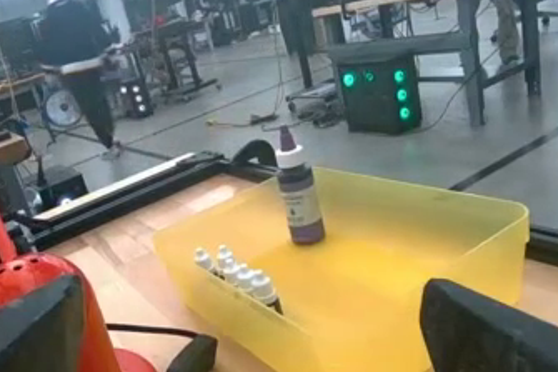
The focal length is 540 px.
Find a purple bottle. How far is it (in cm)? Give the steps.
Pixel: (298, 187)
Opposite edges: (284, 125), (309, 244)
Size in the image = √((309 − 284)² + (244 − 125)²) = 122 px
Physical size ≈ 12.0 cm
Depth = focal length × physical size / size in the image = 540 × 12.0 / 122 = 53.1 cm
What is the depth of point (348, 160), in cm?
309.9
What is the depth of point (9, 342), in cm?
7.4
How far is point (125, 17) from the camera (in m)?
4.224
